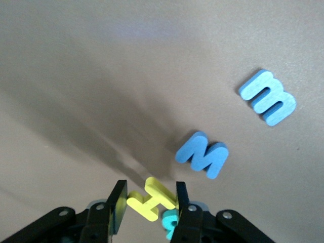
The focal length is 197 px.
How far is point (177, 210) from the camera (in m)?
0.14
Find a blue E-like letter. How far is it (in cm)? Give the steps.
Pixel: (267, 97)
Opposite edges: (250, 78), (286, 116)
Size in the image = sqrt((286 - 250)^2 + (116 - 78)^2) = 52 px
Real size ≈ 3.8 cm
Depth = focal length * real size / size in the image = 197 * 3.8 / 52 = 14.4 cm
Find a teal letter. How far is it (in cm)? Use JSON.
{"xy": [169, 221], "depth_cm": 19.2}
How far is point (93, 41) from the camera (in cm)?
14.3
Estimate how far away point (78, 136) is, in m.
0.18
